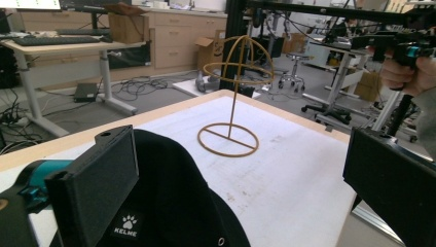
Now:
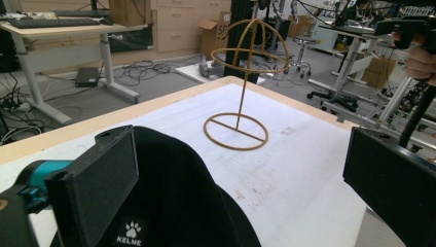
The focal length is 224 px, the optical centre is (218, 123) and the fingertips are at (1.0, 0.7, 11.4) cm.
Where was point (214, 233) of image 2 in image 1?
[203, 224]
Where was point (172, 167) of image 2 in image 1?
[166, 164]
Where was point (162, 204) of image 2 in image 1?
[157, 198]
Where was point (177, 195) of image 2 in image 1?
[170, 189]
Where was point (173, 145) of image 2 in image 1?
[168, 145]
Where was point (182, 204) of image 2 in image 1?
[175, 198]
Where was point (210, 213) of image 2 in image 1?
[199, 206]
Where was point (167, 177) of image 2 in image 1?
[161, 173]
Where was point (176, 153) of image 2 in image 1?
[171, 152]
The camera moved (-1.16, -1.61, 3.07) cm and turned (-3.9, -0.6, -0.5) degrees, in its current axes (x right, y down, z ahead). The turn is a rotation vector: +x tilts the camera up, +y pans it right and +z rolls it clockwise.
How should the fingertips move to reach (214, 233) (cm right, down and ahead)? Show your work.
In image 1: (203, 224)
Lens distortion: small
Corrected for the turn = (203, 224) rotated by (3.9, 0.6, 0.5) degrees = (205, 206)
Shift in y = 206 - 233 = -27 px
Pixels from centre = 206 - 123 = 83 px
Depth = (focal length · move down - pixels from centre · move ahead) / shift = (224 · (-1.61) - 83 · 3.07) / (-27) = (-360.64 - 254.81) / (-27) = -615.45 / (-27) = 22.8 cm
Right of the camera = (x - centre x) · depth / focal length = (214 - 218) · 22.8 / 224 = -0.4 cm
Down from the camera = (y - centre y) · depth / focal length = (233 - 123) · 22.8 / 224 = 11.2 cm
Offset = (right, down, depth) - fingertips = (-0.4, 11.2, 22.8) - (1.0, 0.7, 11.4) = (-1.4, 10.5, 11.4) cm
Between the fingers? no
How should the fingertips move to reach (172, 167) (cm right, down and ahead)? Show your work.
In image 1: (166, 164)
Lens distortion: small
Corrected for the turn = (166, 164) rotated by (3.9, 0.6, 0.5) degrees = (169, 148)
Shift in y = 148 - 167 = -19 px
Pixels from centre = 148 - 123 = 25 px
Depth = (focal length · move down - pixels from centre · move ahead) / shift = (224 · (-1.61) - 25 · 3.07) / (-19) = (-360.64 - 76.75) / (-19) = -437.39 / (-19) = 23.0 cm
Right of the camera = (x - centre x) · depth / focal length = (172 - 218) · 23.0 / 224 = -4.7 cm
Down from the camera = (y - centre y) · depth / focal length = (167 - 123) · 23.0 / 224 = 4.5 cm
Offset = (right, down, depth) - fingertips = (-4.7, 4.5, 23.0) - (1.0, 0.7, 11.4) = (-5.7, 3.8, 11.6) cm
Between the fingers? no
